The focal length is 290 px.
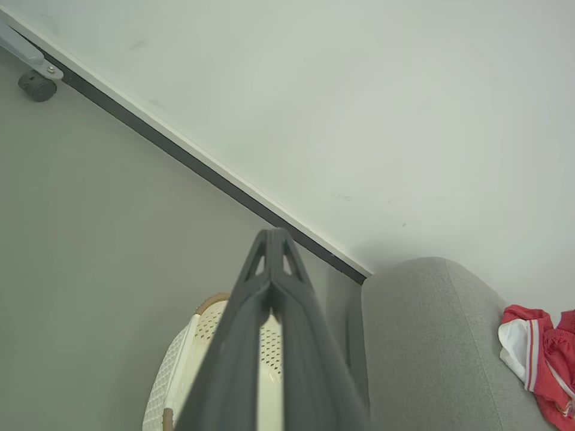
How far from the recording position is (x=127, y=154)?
2.085ft

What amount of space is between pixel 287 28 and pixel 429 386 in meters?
0.70

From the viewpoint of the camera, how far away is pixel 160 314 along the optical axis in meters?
0.50

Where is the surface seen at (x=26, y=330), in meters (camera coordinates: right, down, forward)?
(-0.362, 0.159, 0.355)

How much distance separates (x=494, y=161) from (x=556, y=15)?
0.918 ft

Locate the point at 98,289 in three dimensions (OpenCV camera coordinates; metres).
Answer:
(-0.313, 0.123, 0.448)

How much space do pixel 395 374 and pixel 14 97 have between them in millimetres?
930

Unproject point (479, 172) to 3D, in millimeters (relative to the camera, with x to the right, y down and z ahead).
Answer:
(442, -99, 682)

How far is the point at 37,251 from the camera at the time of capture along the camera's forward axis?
16.41 inches

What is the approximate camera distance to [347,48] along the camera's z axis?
556 millimetres

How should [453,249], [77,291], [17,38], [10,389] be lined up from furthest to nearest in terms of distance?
[453,249] → [17,38] → [77,291] → [10,389]

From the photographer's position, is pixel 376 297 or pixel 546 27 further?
pixel 376 297

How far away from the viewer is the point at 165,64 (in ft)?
1.95

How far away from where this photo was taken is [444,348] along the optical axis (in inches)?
20.82

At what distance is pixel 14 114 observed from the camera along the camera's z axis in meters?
0.51

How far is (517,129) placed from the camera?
617 millimetres

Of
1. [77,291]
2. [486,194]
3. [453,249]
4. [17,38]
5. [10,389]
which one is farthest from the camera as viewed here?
[453,249]

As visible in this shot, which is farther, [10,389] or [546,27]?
[546,27]

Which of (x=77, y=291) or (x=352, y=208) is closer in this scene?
(x=77, y=291)

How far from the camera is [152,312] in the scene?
48.9 centimetres

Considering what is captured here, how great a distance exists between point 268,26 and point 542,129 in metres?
0.59

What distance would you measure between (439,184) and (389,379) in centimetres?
45.6

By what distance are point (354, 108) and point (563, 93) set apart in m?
0.40
